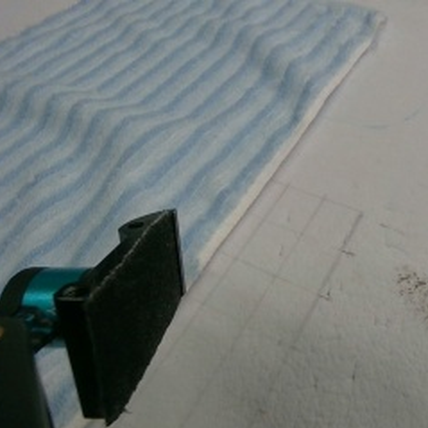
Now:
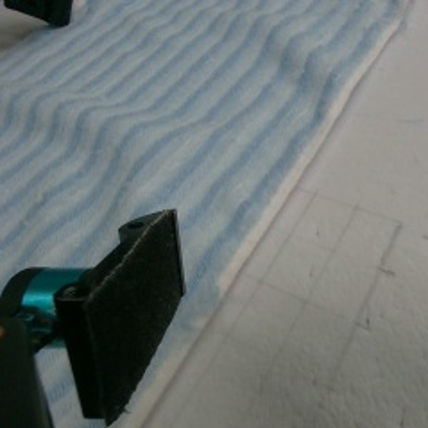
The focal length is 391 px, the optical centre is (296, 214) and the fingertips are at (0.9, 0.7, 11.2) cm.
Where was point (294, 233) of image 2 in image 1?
[267, 218]
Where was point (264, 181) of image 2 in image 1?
[242, 173]
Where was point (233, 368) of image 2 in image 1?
[207, 331]
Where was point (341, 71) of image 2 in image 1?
[317, 81]
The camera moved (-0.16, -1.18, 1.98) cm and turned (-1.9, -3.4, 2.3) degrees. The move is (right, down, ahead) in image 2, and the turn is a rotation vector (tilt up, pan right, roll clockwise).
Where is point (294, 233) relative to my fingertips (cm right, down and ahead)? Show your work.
Same point in image 1: (267, 218)
Lens distortion: small
Corrected for the turn = (267, 218) rotated by (1.9, 3.4, -2.3) degrees = (290, 206)
Shift in y = 206 - 233 = -27 px
Pixels from centre = 206 - 214 = -8 px
Depth = (focal length × move down - pixels from centre × move ahead) / shift = (391 × (-1.18) - (-8) × 1.98) / (-27) = (-461.38 - (-15.84)) / (-27) = -445.54 / (-27) = 16.5 cm
Right of the camera = (x - centre x) × depth / focal length = (294 - 296) × 16.5 / 391 = -0.1 cm
Down from the camera = (y - centre y) × depth / focal length = (233 - 214) × 16.5 / 391 = 0.8 cm
From the fingertips = (right, down, depth) - fingertips = (-0.1, 0.8, 16.5) - (0.9, 0.7, 11.2) = (-1.0, 0.1, 5.3) cm
Between the fingers? no
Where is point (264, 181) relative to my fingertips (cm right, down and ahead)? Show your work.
Same point in image 1: (242, 173)
Lens distortion: small
Corrected for the turn = (242, 173) rotated by (1.9, 3.4, -2.3) degrees = (263, 162)
Shift in y = 162 - 181 = -19 px
Pixels from centre = 162 - 214 = -52 px
Depth = (focal length × move down - pixels from centre × move ahead) / shift = (391 × (-1.18) - (-52) × 1.98) / (-19) = (-461.38 - (-102.96)) / (-19) = -358.42 / (-19) = 18.9 cm
Right of the camera = (x - centre x) × depth / focal length = (264 - 296) × 18.9 / 391 = -1.5 cm
Down from the camera = (y - centre y) × depth / focal length = (181 - 214) × 18.9 / 391 = -1.6 cm
From the fingertips = (right, down, depth) - fingertips = (-1.5, -1.6, 18.9) - (0.9, 0.7, 11.2) = (-2.4, -2.3, 7.7) cm
Between the fingers? no
